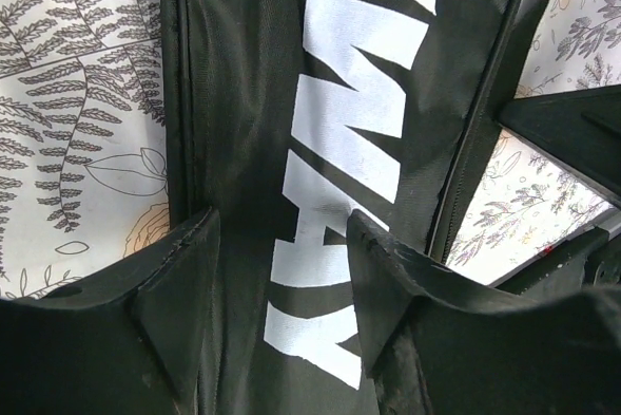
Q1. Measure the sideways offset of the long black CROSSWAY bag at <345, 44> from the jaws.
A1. right 0.02 m

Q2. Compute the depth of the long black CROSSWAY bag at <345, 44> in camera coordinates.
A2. approx. 0.14 m

